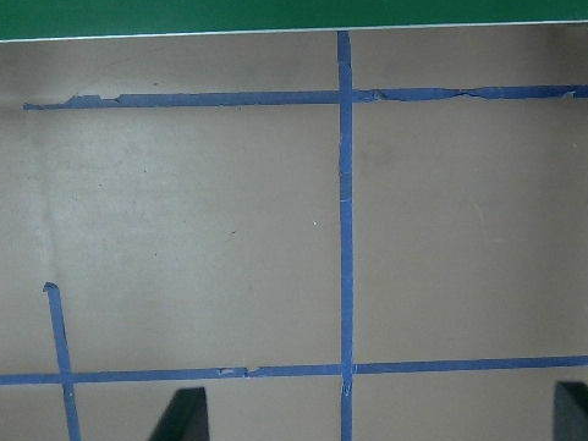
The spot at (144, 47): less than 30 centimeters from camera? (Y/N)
N
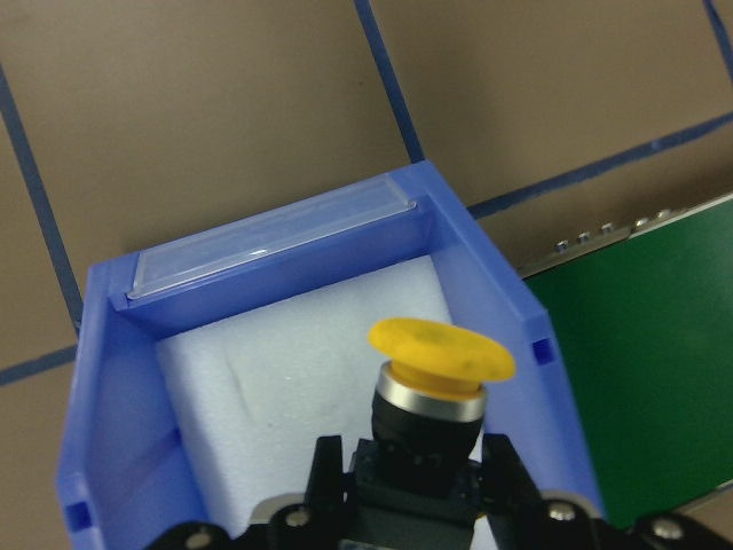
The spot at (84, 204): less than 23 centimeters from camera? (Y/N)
N
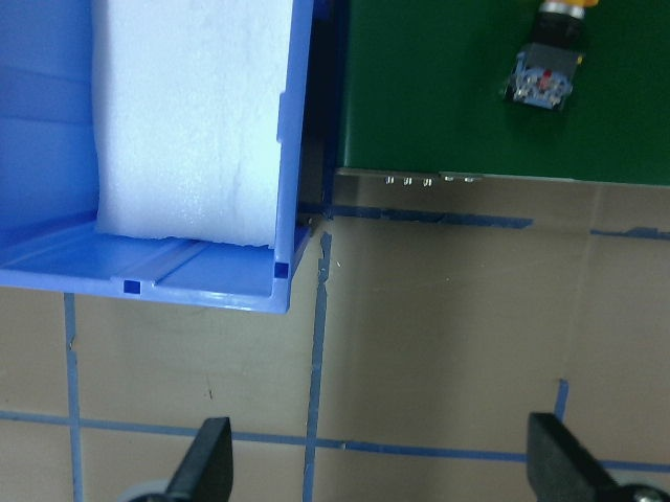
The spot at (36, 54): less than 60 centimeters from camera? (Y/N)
Y
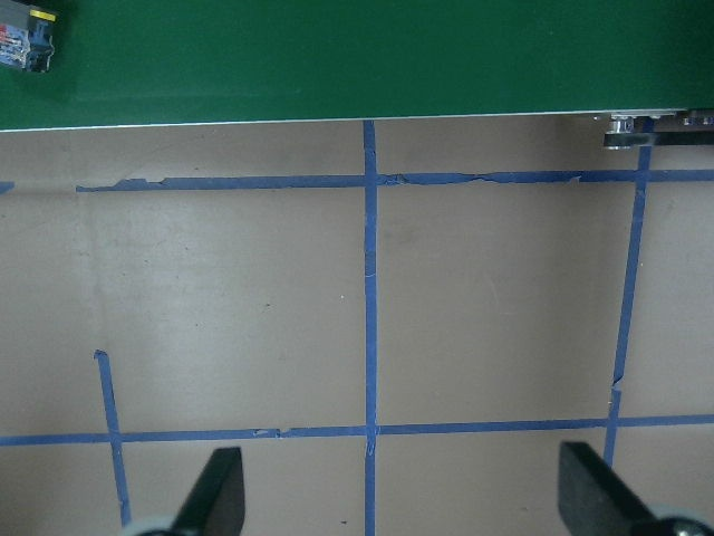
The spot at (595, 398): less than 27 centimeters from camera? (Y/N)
N
